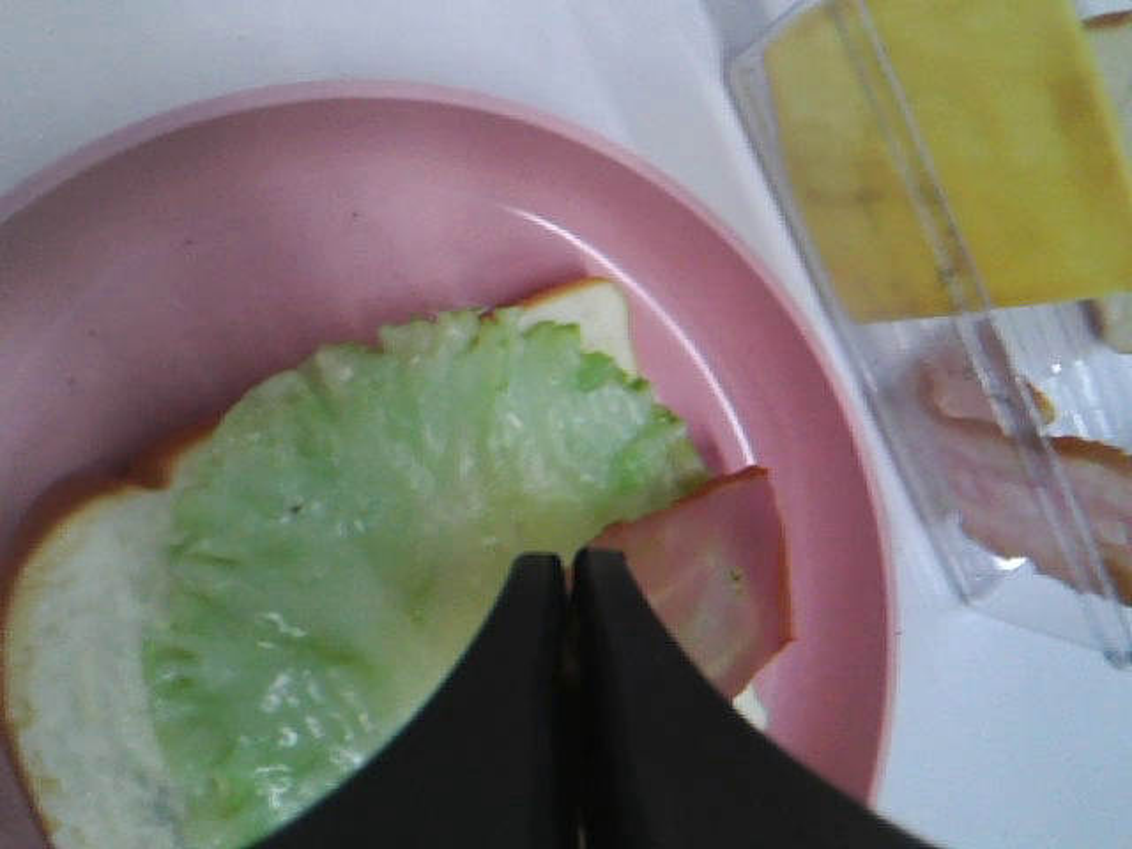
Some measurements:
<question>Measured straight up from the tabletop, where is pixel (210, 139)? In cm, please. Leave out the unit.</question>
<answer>2.6</answer>
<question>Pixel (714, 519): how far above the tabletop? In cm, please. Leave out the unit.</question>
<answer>3.9</answer>
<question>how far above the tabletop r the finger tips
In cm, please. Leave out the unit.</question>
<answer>7.4</answer>
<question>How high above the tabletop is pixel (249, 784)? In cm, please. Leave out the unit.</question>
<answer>2.9</answer>
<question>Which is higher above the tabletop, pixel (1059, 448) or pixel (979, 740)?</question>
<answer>pixel (1059, 448)</answer>
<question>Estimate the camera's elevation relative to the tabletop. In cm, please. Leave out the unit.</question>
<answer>18.4</answer>
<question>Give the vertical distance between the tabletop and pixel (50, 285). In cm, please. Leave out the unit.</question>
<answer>1.6</answer>
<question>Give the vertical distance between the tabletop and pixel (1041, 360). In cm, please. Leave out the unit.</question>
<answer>0.0</answer>
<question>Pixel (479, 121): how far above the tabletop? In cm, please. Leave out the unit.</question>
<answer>2.8</answer>
